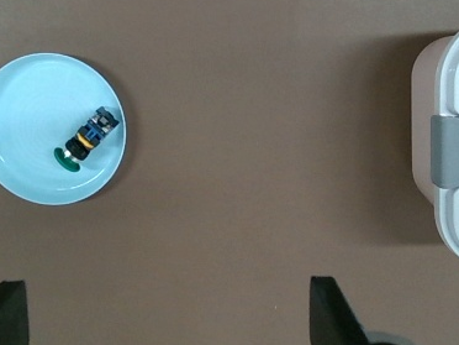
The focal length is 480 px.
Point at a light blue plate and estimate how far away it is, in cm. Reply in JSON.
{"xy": [42, 97], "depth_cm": 58.0}
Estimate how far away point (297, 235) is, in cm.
59.3
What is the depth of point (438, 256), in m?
0.589
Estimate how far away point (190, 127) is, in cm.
58.0
